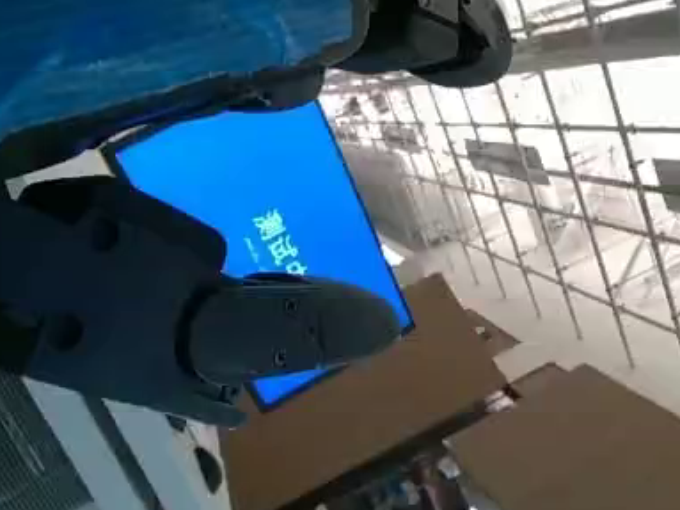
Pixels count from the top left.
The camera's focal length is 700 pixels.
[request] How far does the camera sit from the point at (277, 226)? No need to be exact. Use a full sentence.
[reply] The range from the camera to the point at (277, 226) is 117 cm.
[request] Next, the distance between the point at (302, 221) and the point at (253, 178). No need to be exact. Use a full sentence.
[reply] The point at (302, 221) and the point at (253, 178) are 11 cm apart.
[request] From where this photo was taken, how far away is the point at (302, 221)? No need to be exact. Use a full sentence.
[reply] Along the camera's viewing axis, the point at (302, 221) is 118 cm out.
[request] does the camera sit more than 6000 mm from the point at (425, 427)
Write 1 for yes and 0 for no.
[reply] 0
